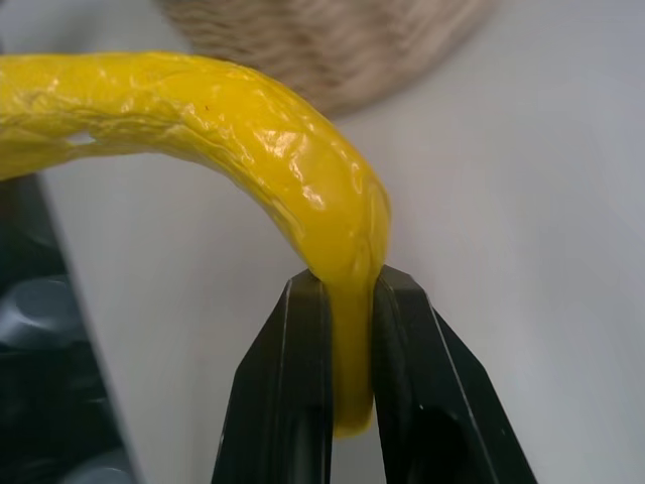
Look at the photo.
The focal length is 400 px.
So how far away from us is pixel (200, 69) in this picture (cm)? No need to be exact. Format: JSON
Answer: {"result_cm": 9}
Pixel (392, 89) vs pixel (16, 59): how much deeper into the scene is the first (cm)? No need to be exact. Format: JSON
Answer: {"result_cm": 12}
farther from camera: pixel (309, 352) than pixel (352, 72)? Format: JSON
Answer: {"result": false}
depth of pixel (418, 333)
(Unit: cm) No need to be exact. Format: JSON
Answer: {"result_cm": 7}
